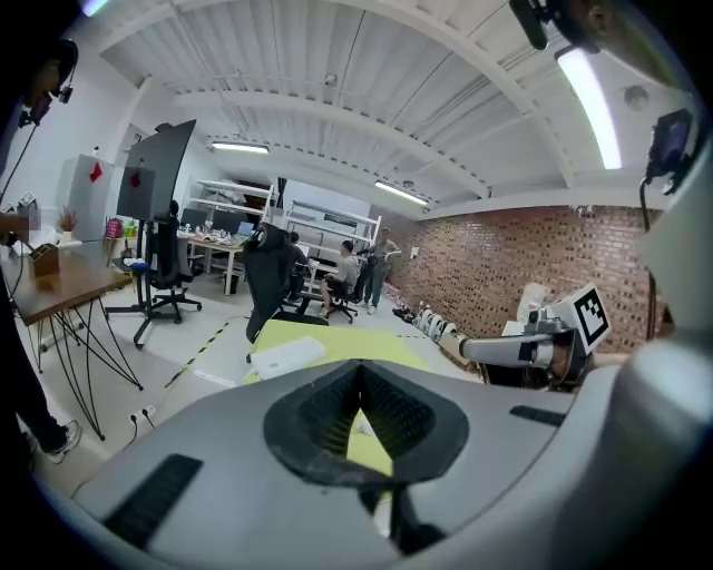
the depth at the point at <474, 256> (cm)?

I'd estimate 258.9 centimeters.

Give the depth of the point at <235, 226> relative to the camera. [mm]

2579 millimeters or so.

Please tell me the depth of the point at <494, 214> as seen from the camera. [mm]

The camera is 2269 millimeters from the point at <494, 214>.

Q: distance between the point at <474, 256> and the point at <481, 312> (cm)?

Around 97.7 centimeters, point to point.

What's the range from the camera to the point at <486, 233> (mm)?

Roughly 2400 millimeters from the viewpoint.

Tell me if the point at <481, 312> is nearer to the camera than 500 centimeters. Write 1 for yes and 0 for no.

1

